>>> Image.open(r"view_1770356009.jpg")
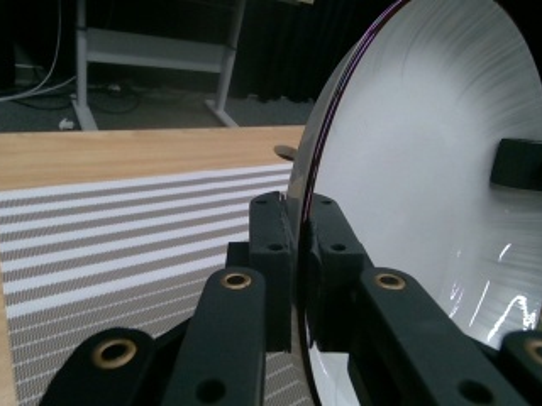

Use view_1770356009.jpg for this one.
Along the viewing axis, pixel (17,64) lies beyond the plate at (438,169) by 1539mm.
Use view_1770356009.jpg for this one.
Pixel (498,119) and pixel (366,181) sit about 85mm from each other.
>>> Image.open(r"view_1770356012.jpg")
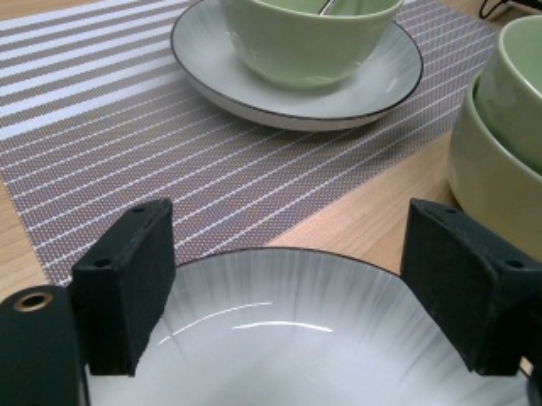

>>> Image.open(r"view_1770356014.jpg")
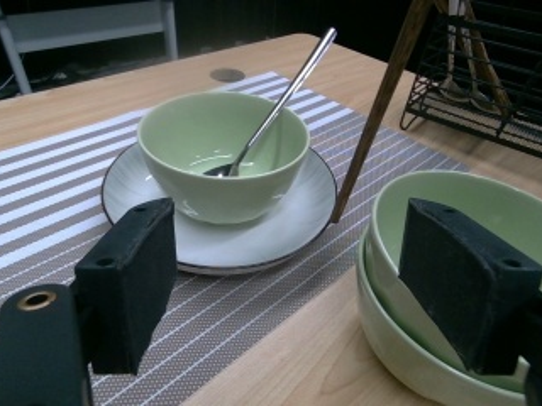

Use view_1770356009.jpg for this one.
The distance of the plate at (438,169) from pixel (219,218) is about 270mm.
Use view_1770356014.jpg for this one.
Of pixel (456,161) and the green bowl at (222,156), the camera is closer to the green bowl at (222,156).
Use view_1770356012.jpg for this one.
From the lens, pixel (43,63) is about 270mm away.
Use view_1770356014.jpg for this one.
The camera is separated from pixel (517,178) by 380mm.
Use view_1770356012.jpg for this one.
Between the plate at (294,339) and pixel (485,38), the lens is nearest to the plate at (294,339).
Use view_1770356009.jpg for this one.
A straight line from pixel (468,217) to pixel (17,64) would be 2127mm long.
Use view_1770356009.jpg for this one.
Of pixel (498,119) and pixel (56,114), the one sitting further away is pixel (56,114).
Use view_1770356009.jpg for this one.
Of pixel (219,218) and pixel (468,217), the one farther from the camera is pixel (219,218).
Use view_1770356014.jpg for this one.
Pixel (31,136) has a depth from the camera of 361mm.
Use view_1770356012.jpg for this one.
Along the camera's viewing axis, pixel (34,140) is 221mm out.
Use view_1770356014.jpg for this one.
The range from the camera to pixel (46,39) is 1535mm.
